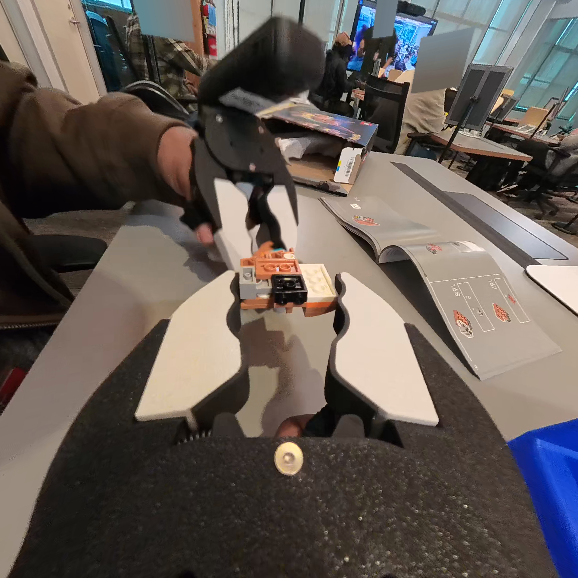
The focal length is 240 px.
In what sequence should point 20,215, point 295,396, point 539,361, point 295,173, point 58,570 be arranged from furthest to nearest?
point 295,173 > point 20,215 > point 539,361 > point 295,396 > point 58,570

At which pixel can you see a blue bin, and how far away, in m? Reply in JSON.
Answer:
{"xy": [547, 484], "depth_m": 0.118}

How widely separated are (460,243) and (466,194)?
373 mm

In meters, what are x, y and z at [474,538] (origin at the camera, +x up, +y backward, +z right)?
(-0.042, -0.041, 0.031)

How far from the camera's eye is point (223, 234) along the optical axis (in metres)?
0.188

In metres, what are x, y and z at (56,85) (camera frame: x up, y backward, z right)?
(1.884, -2.243, -2.154)

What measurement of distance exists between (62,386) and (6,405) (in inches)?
1.43

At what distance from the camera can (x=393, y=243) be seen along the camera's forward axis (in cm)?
32.7

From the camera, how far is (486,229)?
1.469 ft

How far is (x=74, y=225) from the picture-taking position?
60.82 inches

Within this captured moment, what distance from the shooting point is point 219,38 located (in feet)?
15.433

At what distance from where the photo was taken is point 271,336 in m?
0.214

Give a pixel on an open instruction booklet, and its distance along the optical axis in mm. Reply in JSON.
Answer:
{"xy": [453, 281], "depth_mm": 264}

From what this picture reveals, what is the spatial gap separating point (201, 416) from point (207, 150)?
0.627 feet

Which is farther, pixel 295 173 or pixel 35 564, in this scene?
pixel 295 173

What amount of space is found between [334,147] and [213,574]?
66.6 cm

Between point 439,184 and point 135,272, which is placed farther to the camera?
point 439,184

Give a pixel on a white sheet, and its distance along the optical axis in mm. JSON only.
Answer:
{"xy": [556, 281], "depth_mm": 345}

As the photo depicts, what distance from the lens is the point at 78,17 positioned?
2.638 metres

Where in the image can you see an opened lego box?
[328,137]

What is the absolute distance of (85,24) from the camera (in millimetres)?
2707
